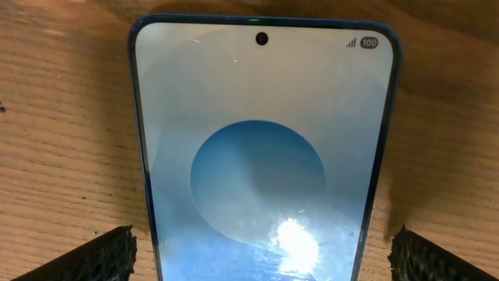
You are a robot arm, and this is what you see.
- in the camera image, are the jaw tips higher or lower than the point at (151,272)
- higher
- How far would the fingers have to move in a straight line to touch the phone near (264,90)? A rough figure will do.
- 5 centimetres
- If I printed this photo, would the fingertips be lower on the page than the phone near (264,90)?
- yes
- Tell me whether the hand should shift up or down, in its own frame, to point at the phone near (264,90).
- up
